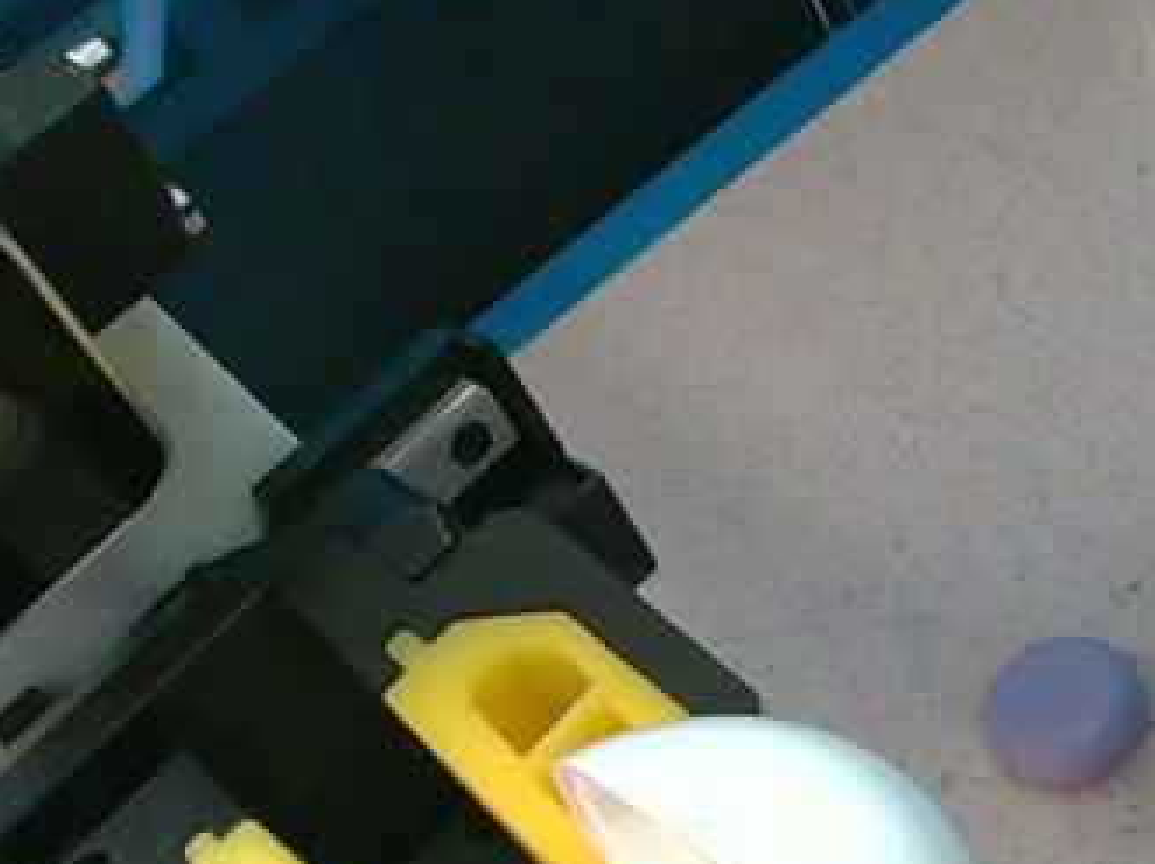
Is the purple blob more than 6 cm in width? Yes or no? No
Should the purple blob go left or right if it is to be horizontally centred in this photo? Left
